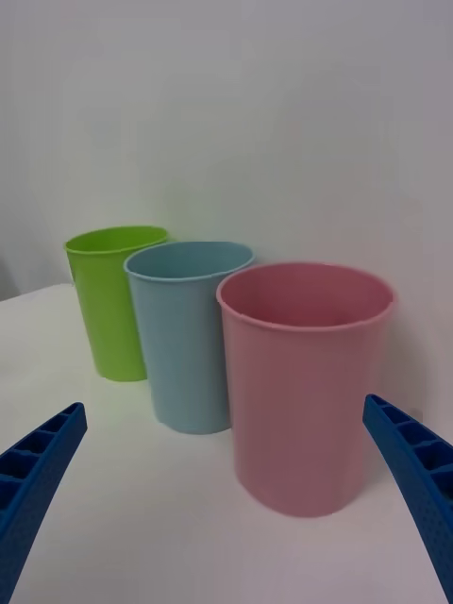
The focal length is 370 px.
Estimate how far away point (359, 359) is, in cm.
30.1
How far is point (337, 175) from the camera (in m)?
0.40
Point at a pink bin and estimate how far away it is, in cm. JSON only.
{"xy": [306, 382], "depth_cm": 30.6}
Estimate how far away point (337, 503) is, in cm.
37.6
